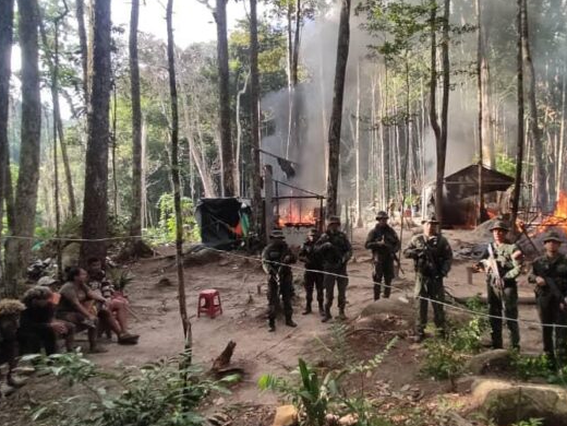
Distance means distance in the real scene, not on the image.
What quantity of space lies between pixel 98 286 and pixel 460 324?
5.83 metres

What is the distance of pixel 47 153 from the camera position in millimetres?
44364

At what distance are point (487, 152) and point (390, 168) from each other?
1833 cm

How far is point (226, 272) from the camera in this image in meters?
12.4

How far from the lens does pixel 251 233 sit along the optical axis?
13.7 metres

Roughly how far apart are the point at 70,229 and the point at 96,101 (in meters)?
5.44

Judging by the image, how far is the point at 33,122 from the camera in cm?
938

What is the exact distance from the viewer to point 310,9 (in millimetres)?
20446

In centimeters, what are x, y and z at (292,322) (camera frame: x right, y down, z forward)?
(19, 191, 726)

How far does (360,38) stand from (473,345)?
113 ft

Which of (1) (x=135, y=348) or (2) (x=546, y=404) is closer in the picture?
(2) (x=546, y=404)

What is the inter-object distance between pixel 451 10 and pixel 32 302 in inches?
1264

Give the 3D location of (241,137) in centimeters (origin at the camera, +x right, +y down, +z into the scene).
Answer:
(-296, -564, 3228)

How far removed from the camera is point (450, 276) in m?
11.3

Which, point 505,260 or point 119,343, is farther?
point 119,343

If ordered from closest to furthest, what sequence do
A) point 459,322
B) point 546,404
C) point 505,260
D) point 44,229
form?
1. point 546,404
2. point 505,260
3. point 459,322
4. point 44,229

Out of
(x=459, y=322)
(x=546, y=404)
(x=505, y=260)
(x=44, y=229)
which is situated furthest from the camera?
(x=44, y=229)

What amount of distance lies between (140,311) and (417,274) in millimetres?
5556

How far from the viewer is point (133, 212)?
49.1ft

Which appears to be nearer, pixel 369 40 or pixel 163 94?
pixel 163 94

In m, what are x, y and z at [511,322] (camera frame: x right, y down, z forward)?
(3.09, 1.48, 5.25)

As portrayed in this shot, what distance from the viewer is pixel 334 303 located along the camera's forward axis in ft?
28.5

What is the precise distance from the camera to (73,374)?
3050mm
